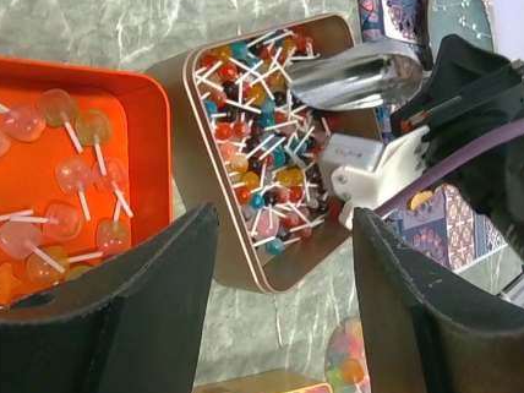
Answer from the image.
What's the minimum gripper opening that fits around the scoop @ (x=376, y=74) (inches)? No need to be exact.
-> 2 in
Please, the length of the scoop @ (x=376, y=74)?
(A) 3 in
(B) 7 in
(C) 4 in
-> C
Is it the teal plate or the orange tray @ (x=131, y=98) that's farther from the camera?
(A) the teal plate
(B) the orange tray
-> A
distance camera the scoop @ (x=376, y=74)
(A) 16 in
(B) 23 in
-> A
